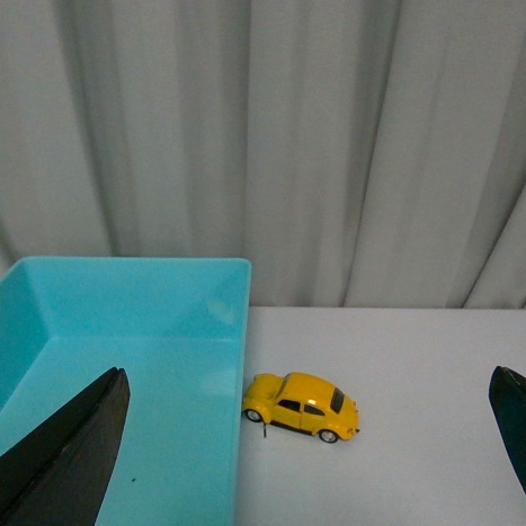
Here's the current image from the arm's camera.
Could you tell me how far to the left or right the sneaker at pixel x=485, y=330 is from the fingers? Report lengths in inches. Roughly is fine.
No sneaker in view.

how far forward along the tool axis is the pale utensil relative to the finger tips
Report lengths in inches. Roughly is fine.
Pale utensil not visible.

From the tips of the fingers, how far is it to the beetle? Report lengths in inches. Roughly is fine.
12 inches.

